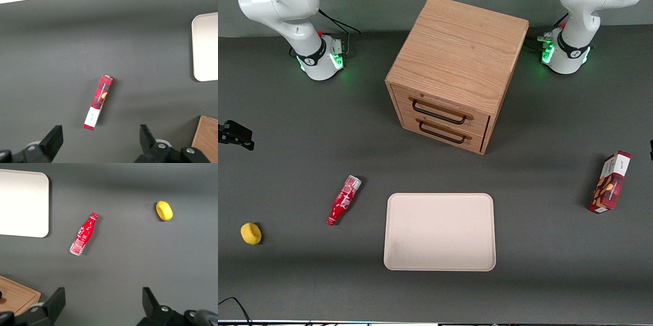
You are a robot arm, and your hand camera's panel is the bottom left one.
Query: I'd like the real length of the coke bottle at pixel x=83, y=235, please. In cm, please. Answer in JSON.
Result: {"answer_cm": 19.0}
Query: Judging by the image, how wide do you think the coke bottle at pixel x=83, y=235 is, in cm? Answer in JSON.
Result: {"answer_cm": 5.3}
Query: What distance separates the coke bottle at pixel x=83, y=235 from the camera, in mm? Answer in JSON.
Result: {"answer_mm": 528}
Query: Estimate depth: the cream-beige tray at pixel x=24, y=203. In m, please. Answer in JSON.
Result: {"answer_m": 0.555}
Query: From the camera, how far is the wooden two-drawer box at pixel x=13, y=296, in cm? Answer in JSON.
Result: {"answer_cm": 52.0}
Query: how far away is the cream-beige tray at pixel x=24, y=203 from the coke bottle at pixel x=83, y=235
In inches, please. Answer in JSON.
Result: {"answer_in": 11.6}
